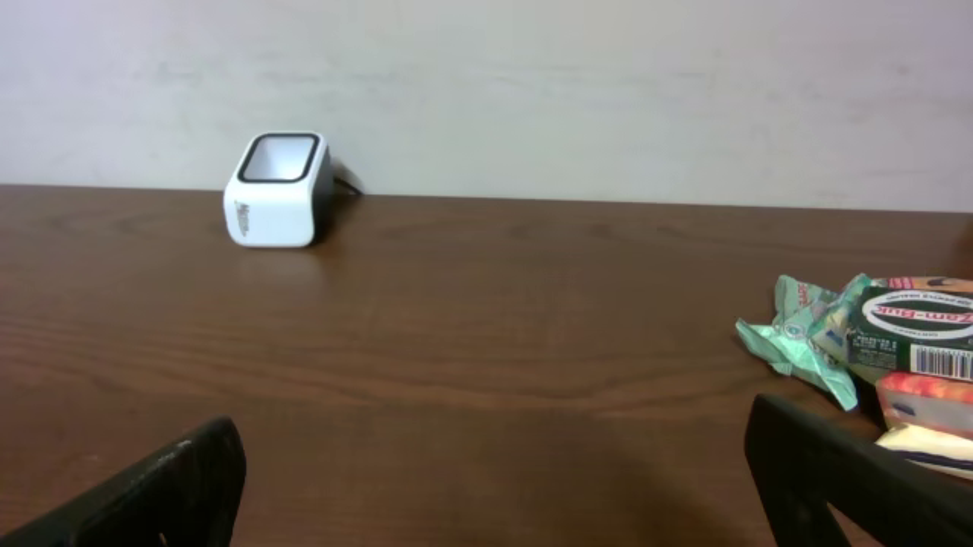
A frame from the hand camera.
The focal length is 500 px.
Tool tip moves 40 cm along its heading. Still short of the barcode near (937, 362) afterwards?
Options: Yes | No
No
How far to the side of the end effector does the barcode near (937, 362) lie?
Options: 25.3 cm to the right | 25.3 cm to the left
25.3 cm to the right
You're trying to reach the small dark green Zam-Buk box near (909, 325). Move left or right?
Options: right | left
right
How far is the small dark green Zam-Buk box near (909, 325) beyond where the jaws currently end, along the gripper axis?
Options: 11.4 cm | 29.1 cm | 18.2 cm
18.2 cm
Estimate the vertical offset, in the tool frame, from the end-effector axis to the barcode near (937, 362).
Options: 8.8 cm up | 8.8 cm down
8.8 cm down
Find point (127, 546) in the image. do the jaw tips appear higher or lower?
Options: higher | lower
higher
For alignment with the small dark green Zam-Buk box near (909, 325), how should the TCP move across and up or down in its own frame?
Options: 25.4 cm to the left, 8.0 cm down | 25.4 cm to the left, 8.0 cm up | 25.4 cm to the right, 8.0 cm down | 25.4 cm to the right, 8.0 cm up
25.4 cm to the right, 8.0 cm down
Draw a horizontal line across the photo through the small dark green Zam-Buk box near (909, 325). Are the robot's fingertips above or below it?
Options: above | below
below
